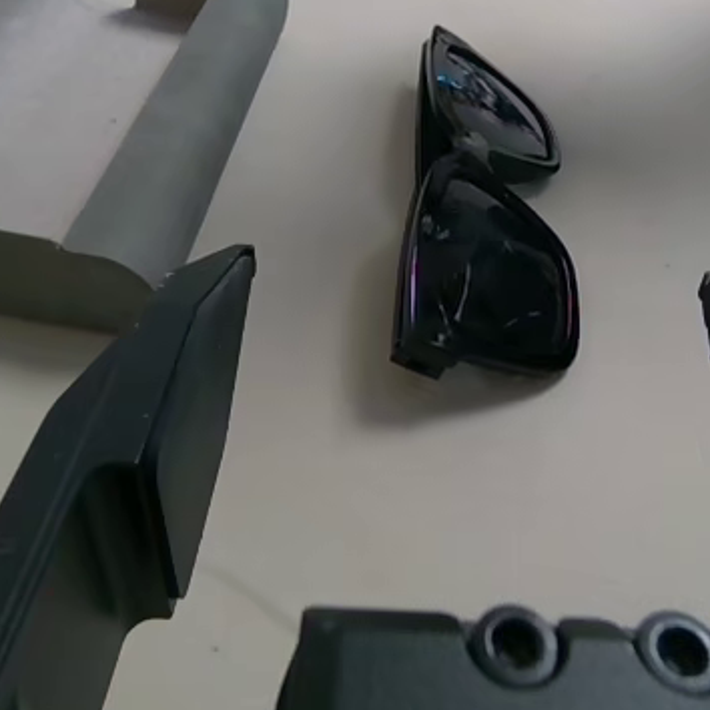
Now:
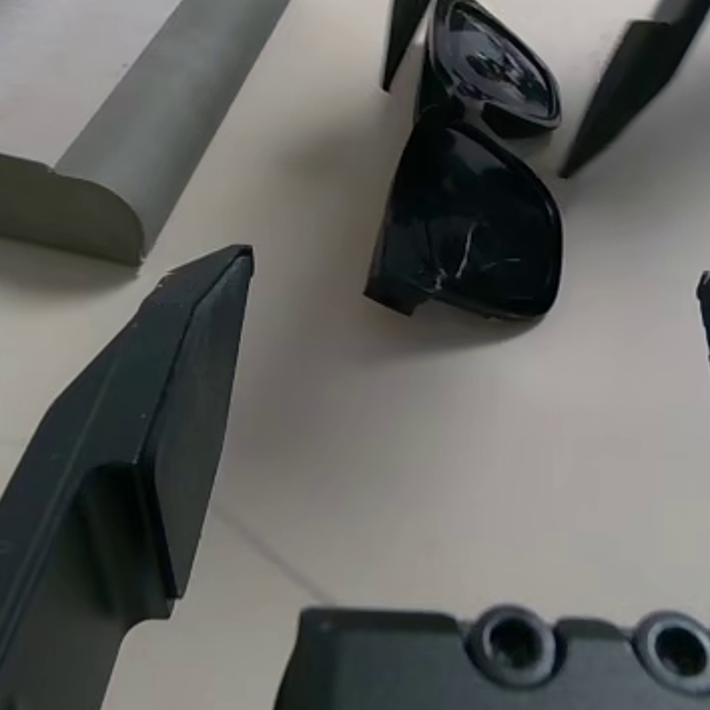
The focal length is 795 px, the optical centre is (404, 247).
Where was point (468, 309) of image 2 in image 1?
[493, 368]
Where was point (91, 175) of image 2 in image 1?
[101, 250]
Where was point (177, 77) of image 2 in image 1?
[178, 137]
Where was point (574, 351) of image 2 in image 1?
[598, 403]
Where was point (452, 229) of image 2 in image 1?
[470, 285]
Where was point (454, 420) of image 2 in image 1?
[488, 484]
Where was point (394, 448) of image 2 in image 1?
[431, 519]
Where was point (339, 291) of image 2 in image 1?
[359, 354]
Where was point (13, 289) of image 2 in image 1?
[18, 371]
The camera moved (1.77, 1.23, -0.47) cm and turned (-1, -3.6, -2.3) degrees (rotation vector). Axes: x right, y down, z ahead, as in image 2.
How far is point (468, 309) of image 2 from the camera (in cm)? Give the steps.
Same point in image 1: (493, 368)
Lens distortion: small
Without the rotation = (493, 368) rotated by (1, 3.6, 2.3) degrees = (539, 359)
Disparity in x = 539 − 468 = 71 px
Pixels from centre = 539 − 404 = 135 px
Depth = (focal length × move right − pixels from centre × move ahead) ÷ disparity = (795 × 1.77 − 135 × (-0.47)) ÷ 71 = (1407.15 − (-63.45)) ÷ 71 = 1470.6 ÷ 71 = 20.7 cm
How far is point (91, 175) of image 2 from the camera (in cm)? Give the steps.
Same point in image 1: (101, 250)
Lens distortion: small
Without the rotation = (101, 250) rotated by (1, 3.6, 2.3) degrees = (157, 225)
Disparity in x = 157 − 91 = 66 px
Pixels from centre = 157 − 404 = -247 px
Depth = (focal length × move right − pixels from centre × move ahead) ÷ disparity = (795 × 1.77 − (-247) × (-0.47)) ÷ 66 = (1407.15 − 116.09) ÷ 66 = 1291.06 ÷ 66 = 19.6 cm
